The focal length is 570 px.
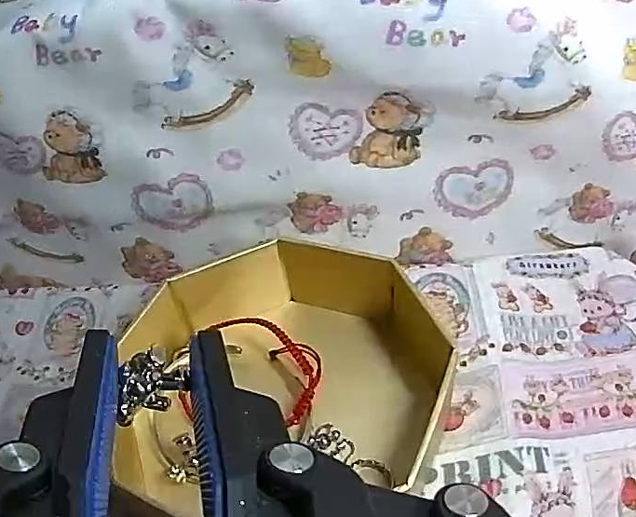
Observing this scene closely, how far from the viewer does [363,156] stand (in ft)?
0.747

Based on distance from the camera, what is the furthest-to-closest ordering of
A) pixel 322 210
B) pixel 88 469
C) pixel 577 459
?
pixel 322 210 > pixel 577 459 > pixel 88 469

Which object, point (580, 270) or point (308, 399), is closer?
point (308, 399)

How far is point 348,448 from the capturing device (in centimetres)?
20.3

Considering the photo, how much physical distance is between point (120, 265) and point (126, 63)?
114mm

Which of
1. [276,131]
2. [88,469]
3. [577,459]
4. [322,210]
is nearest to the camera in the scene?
[88,469]

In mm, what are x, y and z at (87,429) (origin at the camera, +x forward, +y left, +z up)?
(83, 35, -28)

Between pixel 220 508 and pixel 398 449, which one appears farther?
pixel 398 449

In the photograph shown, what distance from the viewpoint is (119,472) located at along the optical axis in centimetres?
16.7

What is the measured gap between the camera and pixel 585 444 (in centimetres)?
19.2

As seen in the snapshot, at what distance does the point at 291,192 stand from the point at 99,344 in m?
0.142

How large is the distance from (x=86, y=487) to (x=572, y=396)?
19.1cm

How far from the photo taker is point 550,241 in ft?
0.860

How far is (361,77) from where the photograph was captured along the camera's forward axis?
7.79 inches

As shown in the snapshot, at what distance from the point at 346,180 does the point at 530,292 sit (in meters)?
0.098

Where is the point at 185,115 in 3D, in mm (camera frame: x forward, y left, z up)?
(212, 50, 55)

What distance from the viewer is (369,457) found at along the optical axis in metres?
0.200

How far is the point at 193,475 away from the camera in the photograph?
199 millimetres

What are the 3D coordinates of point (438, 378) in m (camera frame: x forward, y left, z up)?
(0.206, -0.046, -0.044)

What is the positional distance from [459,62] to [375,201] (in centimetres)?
7.4

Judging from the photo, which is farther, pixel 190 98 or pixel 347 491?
pixel 190 98

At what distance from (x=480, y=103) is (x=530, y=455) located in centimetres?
12.7

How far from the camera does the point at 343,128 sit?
21.9cm
